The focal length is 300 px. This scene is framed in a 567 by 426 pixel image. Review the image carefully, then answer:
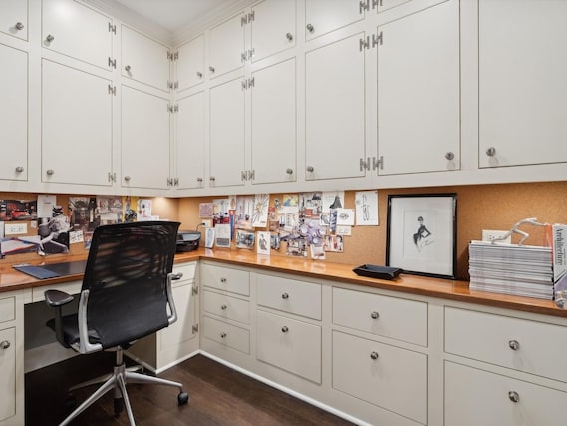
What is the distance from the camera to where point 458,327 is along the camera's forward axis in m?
1.42

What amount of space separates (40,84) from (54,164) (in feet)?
1.78

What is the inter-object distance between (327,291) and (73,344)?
1.40 m

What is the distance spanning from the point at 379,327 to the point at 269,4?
7.71 ft

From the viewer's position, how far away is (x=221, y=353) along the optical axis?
2388 mm

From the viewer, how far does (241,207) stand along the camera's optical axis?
2.78m

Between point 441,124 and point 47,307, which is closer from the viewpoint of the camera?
point 441,124

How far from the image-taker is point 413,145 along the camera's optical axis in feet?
5.59

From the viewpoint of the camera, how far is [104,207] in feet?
8.77

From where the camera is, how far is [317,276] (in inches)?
73.4

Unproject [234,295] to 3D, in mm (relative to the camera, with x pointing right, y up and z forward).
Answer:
(-372, -628, 2295)

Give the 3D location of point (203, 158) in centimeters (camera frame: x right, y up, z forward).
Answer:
(-72, 50, 274)

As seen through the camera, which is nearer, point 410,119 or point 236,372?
point 410,119

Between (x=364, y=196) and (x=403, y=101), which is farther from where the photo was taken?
(x=364, y=196)

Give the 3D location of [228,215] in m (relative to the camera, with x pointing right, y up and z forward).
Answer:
(-0.52, -0.03, 2.86)

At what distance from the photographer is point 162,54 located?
9.36 ft

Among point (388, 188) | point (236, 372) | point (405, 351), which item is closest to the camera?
point (405, 351)

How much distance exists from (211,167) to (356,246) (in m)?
1.42

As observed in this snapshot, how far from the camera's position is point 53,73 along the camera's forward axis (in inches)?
83.1

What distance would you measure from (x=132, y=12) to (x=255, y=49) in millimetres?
1173

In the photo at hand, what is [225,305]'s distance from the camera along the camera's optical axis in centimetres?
235

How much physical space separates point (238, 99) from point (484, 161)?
1.80m

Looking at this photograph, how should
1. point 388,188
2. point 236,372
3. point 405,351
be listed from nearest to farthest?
point 405,351, point 388,188, point 236,372
